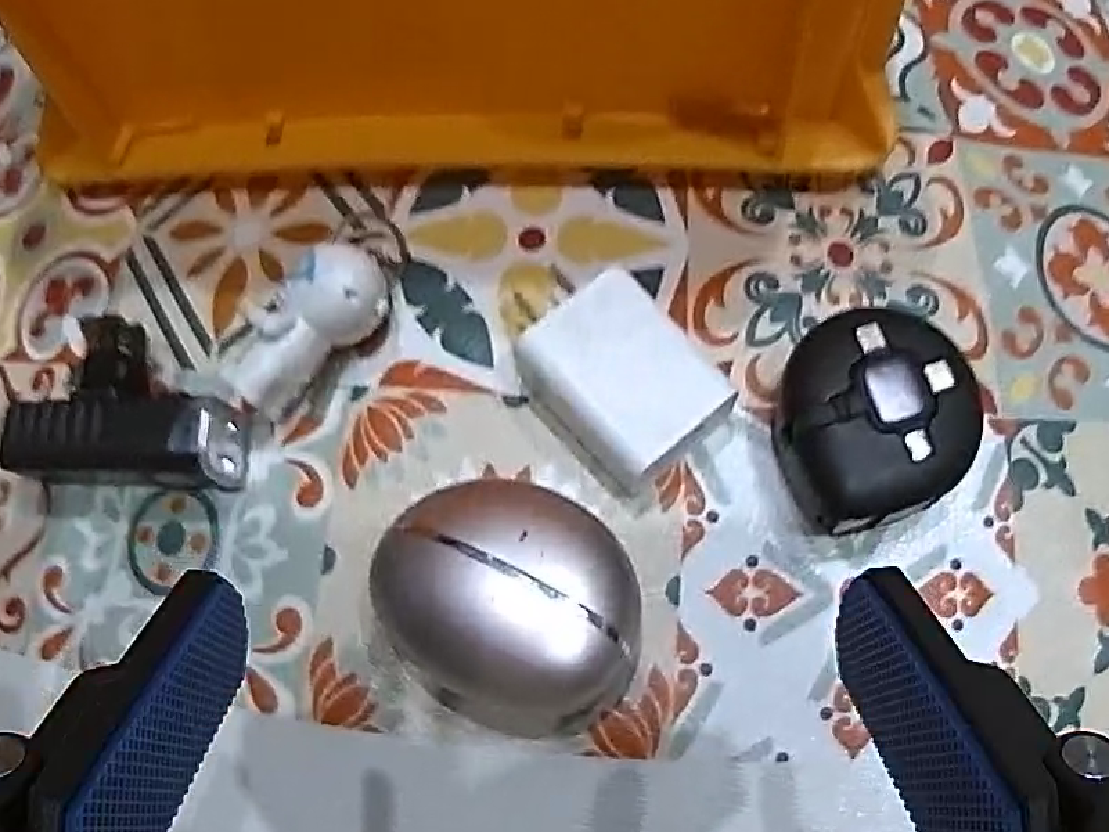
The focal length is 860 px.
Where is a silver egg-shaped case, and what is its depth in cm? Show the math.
Pixel: (508, 604)
Endpoints: (385, 532), (634, 675)
Size in the image = sqrt((634 - 385)^2 + (675 - 532)^2) = 287 px
Actual size ≈ 6.5 cm
Depth = focal length * actual size / size in the image = 860 * 6.5 / 287 = 19.5 cm
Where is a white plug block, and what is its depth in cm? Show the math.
Pixel: (626, 389)
Endpoints: (552, 310), (684, 451)
Size in the image = sqrt((684 - 552)^2 + (451 - 310)^2) = 193 px
Actual size ≈ 4.8 cm
Depth = focal length * actual size / size in the image = 860 * 4.8 / 193 = 21.4 cm
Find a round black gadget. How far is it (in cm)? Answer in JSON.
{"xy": [879, 418], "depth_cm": 19.3}
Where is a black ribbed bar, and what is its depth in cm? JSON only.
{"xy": [111, 439], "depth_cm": 20.2}
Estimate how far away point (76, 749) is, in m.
0.073
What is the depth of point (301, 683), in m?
0.200
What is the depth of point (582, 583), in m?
0.181
